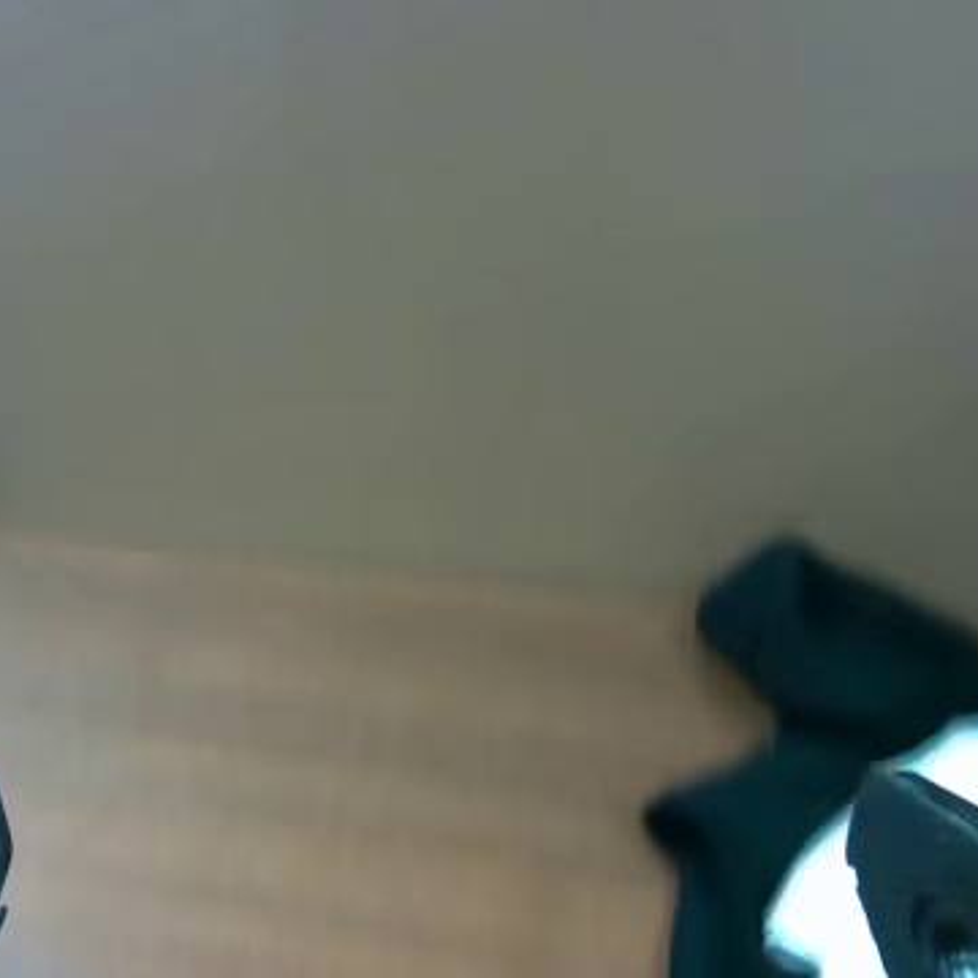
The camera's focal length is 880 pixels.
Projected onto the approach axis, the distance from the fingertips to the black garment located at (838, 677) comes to 31 cm.
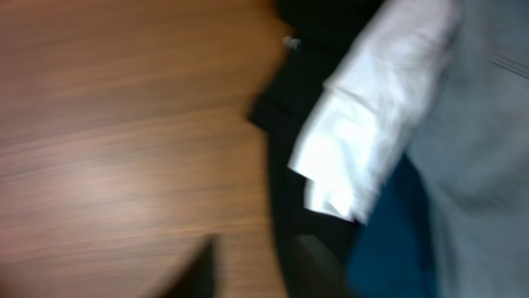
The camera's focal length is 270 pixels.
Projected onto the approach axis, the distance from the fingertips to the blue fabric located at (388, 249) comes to 13 cm.
